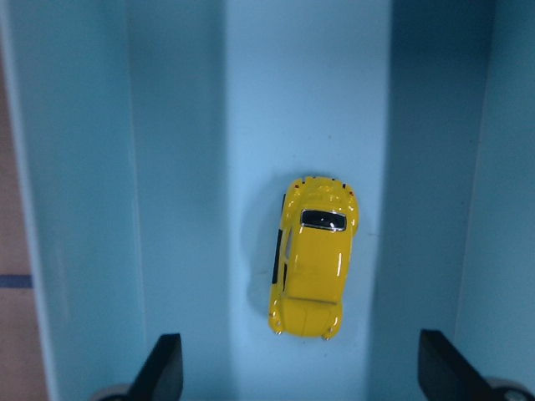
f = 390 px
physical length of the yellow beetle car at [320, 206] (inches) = 3.9
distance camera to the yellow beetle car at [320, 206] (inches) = 8.7
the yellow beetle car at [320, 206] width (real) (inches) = 1.8
